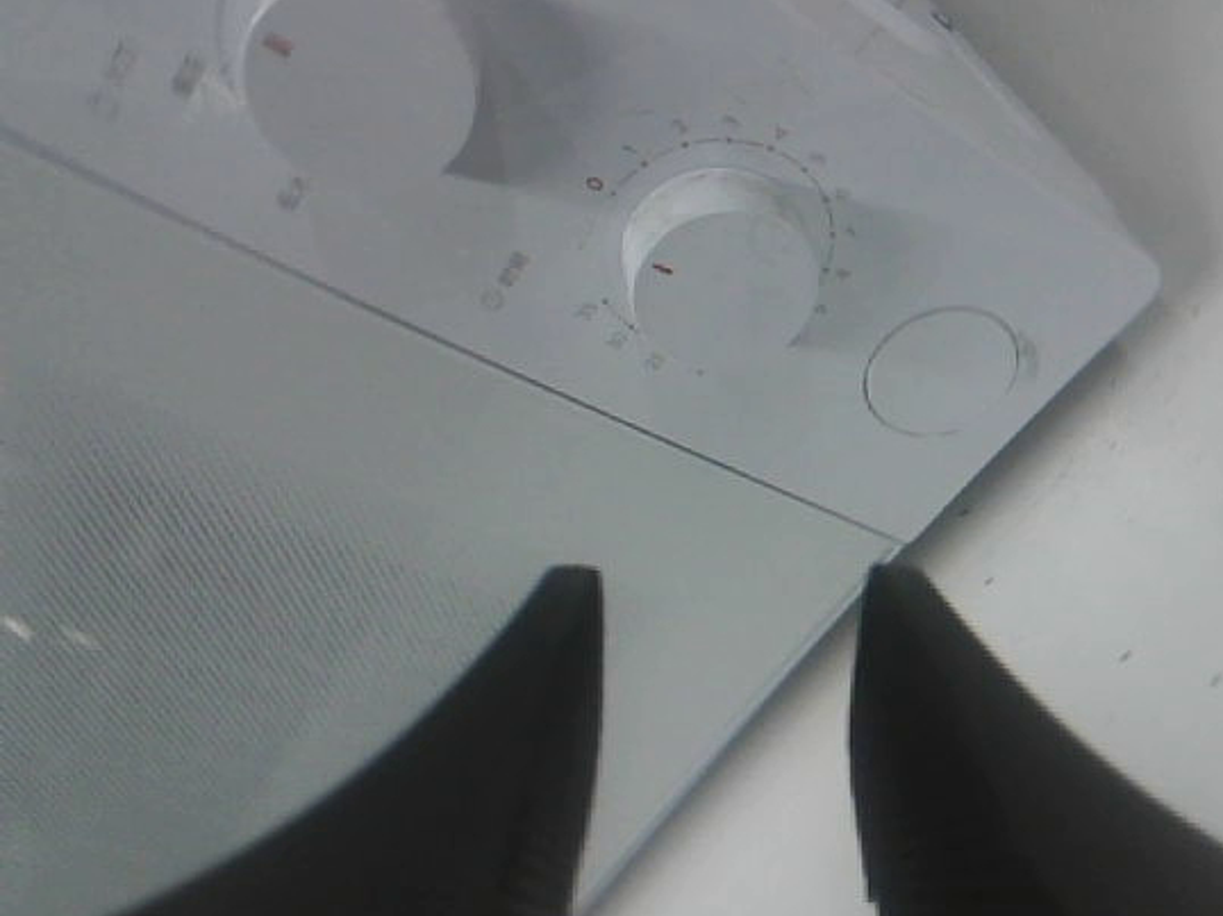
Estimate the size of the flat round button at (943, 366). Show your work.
Actual size ≈ 3.3 cm
Opposite edges: (881, 419), (999, 320)
Size in the image = sqrt((999 - 881)^2 + (419 - 320)^2) = 154 px
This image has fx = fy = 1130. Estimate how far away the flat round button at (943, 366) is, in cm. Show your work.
Distance from the camera = focal length * actual size / size in the image = 1130 * 3.3 / 154 = 24.2 cm
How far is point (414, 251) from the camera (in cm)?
21.1
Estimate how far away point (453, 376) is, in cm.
22.8
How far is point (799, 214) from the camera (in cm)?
21.0
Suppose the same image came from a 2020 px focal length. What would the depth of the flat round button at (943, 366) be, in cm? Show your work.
Distance from the camera = focal length * actual size / size in the image = 2020 * 3.3 / 154 = 43.3 cm
